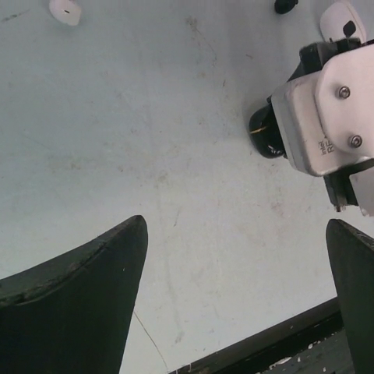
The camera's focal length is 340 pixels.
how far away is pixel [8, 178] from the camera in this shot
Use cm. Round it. 22
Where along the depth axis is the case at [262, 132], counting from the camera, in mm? 273
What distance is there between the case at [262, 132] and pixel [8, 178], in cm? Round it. 18
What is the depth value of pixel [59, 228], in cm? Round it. 23
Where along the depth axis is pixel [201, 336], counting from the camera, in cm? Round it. 27
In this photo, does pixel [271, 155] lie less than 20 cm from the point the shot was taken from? No.
